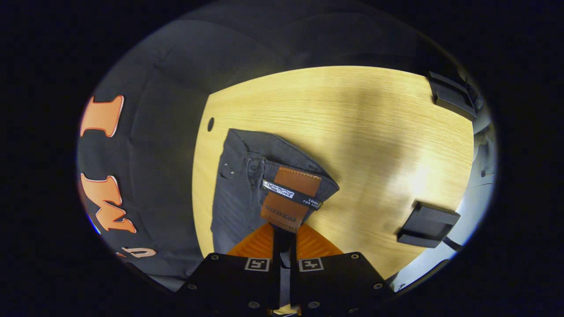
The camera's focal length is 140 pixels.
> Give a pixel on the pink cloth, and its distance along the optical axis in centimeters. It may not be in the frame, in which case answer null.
null
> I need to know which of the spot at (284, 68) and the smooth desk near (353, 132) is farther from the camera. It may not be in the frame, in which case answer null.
Of the spot at (284, 68) and the smooth desk near (353, 132), the one sitting further away is the spot at (284, 68).
